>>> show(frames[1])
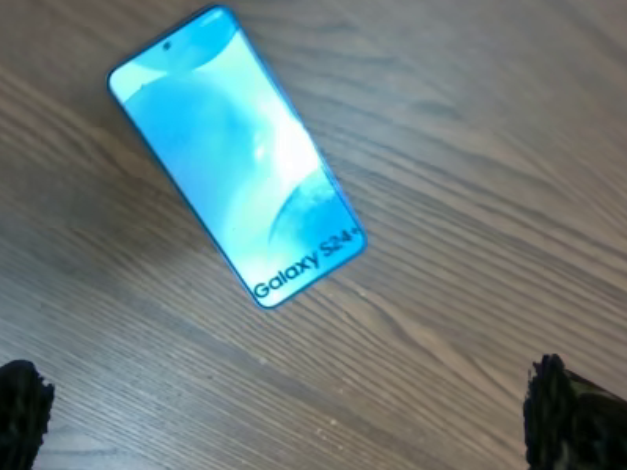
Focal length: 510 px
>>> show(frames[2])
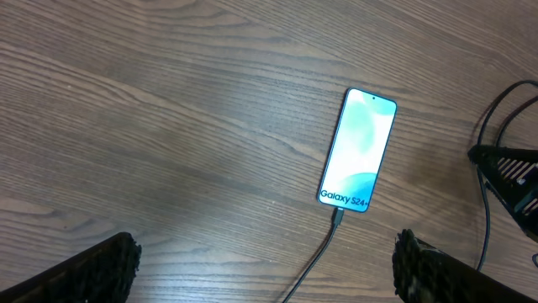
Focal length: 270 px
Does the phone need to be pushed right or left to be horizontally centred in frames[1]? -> right
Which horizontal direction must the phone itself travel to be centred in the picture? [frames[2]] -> left
